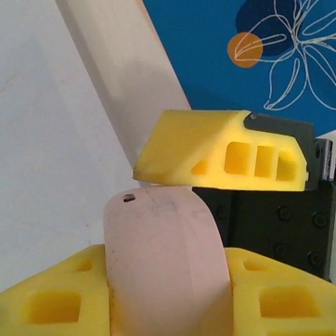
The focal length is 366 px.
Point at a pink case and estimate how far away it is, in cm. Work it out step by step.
Position in the image: (162, 283)
Endpoints: (107, 276), (228, 268)
Size in pixels = sqrt((228 - 107)^2 + (276 - 268)^2) = 121 px
Physical size: about 2.4 cm
Depth = focal length * physical size / size in pixels = 366 * 2.4 / 121 = 7.3 cm
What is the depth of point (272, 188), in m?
0.127
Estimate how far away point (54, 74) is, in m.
0.562
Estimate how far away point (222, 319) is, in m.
0.068
